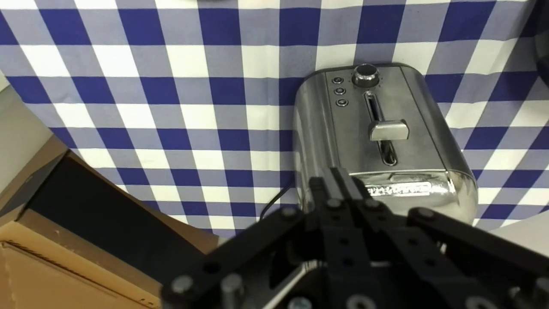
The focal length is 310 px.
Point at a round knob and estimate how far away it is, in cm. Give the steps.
Pixel: (365, 73)
Edge pixels: (352, 75), (378, 75)
Size in pixels = 378 − 352 = 26 px
Real size ≈ 2.6 cm
Distance = focal length × real size / size in pixels = 310 × 2.6 / 26 = 31.0 cm
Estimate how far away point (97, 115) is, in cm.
44.9
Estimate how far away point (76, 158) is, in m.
0.764
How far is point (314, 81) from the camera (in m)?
0.358
